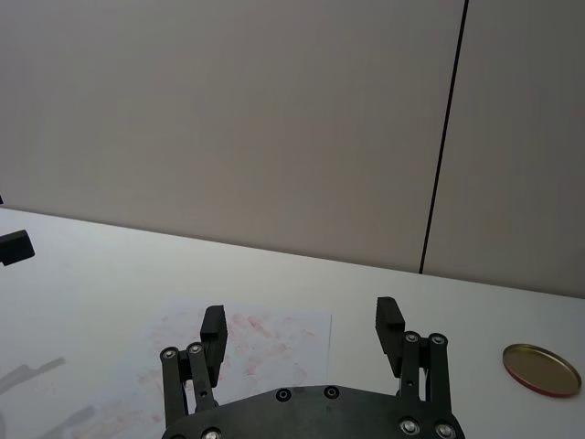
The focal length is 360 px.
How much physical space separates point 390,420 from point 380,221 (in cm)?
43.7

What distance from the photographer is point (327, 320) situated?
16.76 inches

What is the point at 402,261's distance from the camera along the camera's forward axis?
1.731ft

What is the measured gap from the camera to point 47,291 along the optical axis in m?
0.457

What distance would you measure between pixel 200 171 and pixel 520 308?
482mm

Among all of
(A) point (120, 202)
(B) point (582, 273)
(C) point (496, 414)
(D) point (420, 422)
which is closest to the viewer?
(D) point (420, 422)

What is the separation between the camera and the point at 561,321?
43.0cm

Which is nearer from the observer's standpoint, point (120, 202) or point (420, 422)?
point (420, 422)

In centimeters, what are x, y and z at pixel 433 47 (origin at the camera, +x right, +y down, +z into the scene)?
(16.5, -19.9, 41.2)

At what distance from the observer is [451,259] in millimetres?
506

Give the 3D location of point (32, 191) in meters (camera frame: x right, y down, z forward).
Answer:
(-0.486, -0.053, 0.671)

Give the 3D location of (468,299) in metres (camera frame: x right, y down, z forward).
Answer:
(0.231, 0.104, 0.466)

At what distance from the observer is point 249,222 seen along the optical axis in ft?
1.879

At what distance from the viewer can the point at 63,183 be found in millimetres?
642

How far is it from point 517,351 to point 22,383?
0.486m

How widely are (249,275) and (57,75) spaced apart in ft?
1.429

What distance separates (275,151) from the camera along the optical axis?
1.687 feet

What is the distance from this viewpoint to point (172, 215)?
1.991ft

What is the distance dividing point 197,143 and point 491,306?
0.463 metres

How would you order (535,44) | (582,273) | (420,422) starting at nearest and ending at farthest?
(420,422) < (535,44) < (582,273)

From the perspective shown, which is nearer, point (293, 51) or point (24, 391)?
point (24, 391)

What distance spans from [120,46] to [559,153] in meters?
0.593

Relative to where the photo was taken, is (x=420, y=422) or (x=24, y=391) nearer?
(x=420, y=422)
